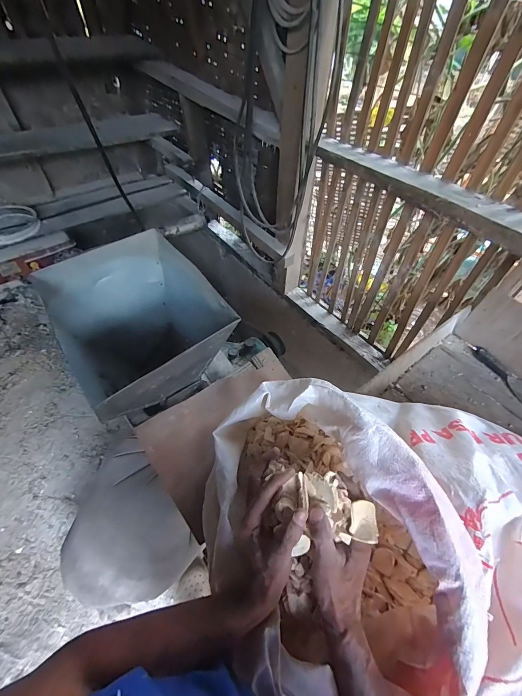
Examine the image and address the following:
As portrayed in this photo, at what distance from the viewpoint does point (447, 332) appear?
0.818m

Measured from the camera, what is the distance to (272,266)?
136.0 centimetres

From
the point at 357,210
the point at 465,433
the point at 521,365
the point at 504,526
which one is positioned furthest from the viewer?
the point at 357,210

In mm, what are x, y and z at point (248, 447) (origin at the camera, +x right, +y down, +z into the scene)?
(-21, 172, 534)

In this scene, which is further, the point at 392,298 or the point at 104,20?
the point at 104,20

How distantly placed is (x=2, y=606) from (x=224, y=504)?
120.3 cm

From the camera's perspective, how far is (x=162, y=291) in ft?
2.001

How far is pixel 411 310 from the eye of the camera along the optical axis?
3.345 feet

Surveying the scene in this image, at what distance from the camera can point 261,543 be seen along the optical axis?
36.0 cm

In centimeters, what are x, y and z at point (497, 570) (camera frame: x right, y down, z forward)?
(30.6, 28.8, 40.0)

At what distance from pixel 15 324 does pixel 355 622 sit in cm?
215.6

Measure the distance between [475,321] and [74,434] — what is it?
1.603 meters

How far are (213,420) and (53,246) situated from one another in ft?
5.103

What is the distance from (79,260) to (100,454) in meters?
1.134

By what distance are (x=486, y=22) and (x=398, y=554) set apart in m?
0.934

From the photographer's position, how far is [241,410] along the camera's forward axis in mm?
502

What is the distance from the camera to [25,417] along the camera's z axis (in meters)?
1.436

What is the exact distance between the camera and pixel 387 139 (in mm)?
817

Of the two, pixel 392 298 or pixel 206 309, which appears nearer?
pixel 206 309

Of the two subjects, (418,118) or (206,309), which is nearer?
(206,309)

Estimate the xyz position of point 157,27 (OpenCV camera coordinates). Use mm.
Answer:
(-413, -1275, 1230)

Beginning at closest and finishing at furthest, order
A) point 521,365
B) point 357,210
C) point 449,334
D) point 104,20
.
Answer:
point 521,365
point 449,334
point 357,210
point 104,20

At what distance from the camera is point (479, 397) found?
0.713 m
